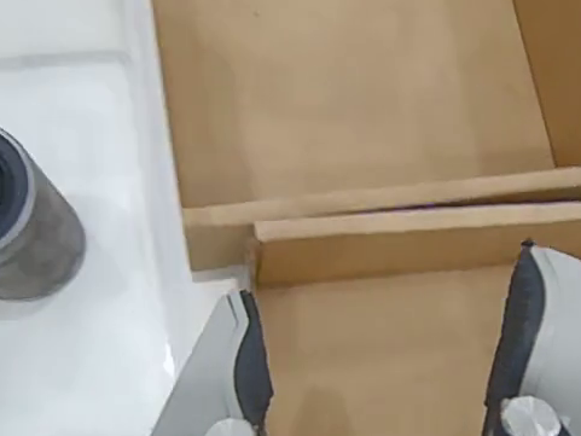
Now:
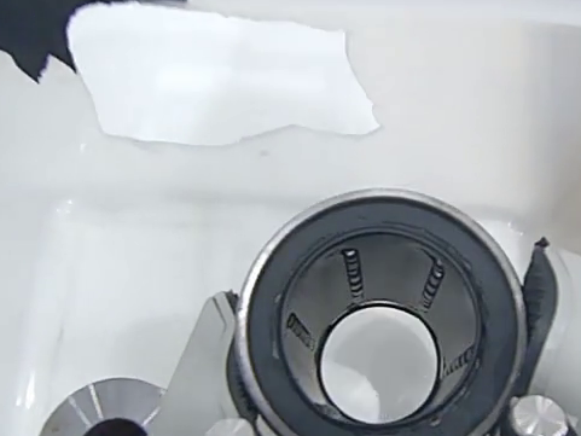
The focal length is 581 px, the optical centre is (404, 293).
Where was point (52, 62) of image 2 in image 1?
out of view
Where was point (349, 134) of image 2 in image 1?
out of view
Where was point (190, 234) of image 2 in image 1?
out of view
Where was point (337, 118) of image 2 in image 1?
out of view
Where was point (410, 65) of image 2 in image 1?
out of view
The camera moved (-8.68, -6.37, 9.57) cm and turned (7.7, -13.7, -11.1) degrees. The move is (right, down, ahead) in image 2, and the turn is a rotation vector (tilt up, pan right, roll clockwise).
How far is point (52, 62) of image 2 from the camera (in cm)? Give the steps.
Same point in image 1: out of view, so can't triangulate
Depth ≈ 13.8 cm
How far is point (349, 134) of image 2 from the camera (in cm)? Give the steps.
Same point in image 1: out of view, so can't triangulate
Depth ≈ 17.0 cm
